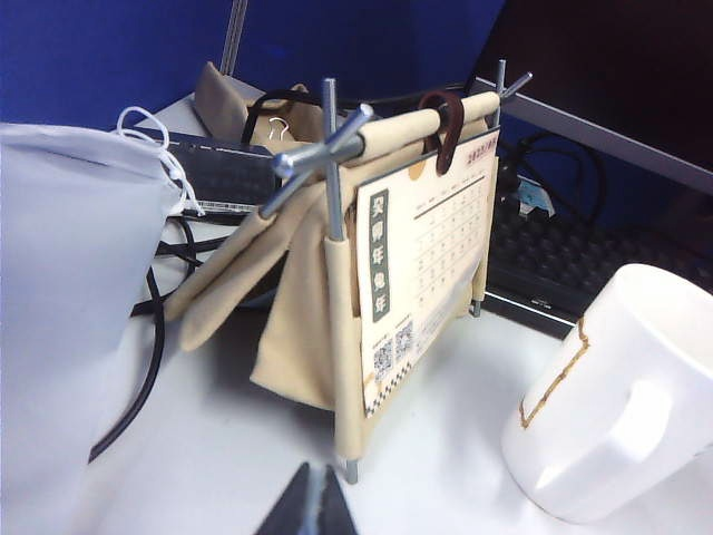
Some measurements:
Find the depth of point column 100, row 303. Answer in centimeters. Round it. Roughly 23 centimeters
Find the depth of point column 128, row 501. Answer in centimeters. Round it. Roughly 21 centimeters
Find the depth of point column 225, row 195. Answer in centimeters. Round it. Roughly 35 centimeters
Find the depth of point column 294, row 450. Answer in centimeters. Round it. Roughly 25 centimeters
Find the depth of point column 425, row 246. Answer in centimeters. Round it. Roughly 27 centimeters
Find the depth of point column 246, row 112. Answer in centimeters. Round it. Roughly 41 centimeters
